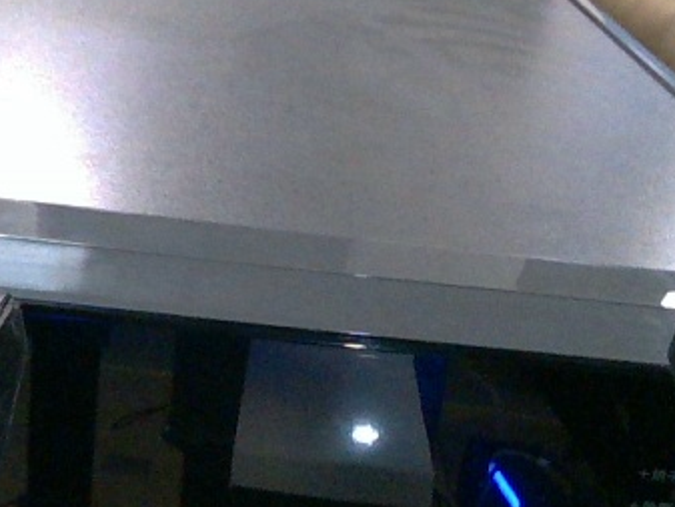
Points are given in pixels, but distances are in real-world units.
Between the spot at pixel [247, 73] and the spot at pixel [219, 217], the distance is 5.9 in.
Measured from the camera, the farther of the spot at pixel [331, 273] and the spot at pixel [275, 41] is the spot at pixel [275, 41].
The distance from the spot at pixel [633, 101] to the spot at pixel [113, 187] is 12.9 in.
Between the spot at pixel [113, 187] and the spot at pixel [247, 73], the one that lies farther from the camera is the spot at pixel [247, 73].
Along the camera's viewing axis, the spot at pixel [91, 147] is 12.7 in out.
